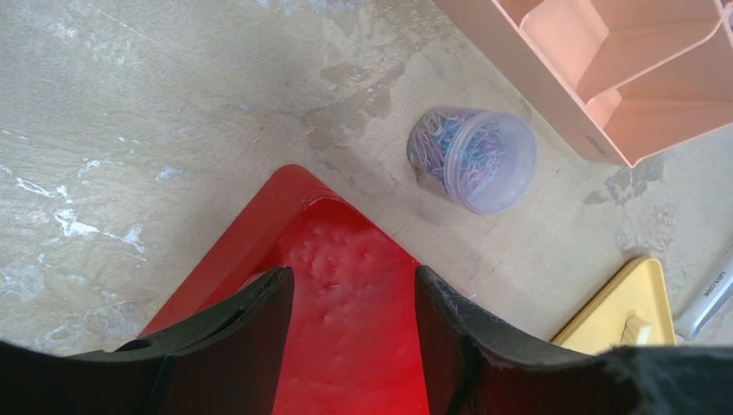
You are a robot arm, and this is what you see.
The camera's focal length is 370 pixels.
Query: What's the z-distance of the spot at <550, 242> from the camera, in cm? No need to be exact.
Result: About 33 cm from the camera.
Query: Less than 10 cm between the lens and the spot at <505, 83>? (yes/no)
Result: No.
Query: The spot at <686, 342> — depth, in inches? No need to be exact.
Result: Roughly 21 in from the viewpoint.
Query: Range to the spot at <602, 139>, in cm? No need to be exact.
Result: Depth: 27 cm.
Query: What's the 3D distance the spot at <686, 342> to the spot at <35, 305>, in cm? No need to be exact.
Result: I get 73 cm.
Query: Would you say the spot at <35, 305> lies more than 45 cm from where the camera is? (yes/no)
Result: No.
